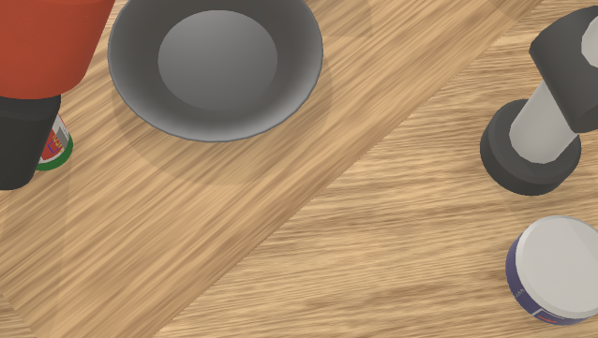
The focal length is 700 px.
how far away is the spot at (307, 80) from the camera in this shot The spot at (307, 80) sits about 62.4 centimetres away.
Find the distance between the spot at (426, 315) and the camera. About 56.4 centimetres.
Depth to the spot at (177, 317), please. Its depth is about 55.5 centimetres.
Estimate depth: the plate at pixel (215, 52). 64.9 centimetres from the camera.
Please report the distance between the lens and the can at pixel (561, 271). 54.8 centimetres.
How far is the spot at (208, 86) from where the picture was taken? Looks like 63.5 centimetres.
Seen from the camera, which is farther off, the spot at (583, 245) or the spot at (40, 152)? The spot at (583, 245) is further away.
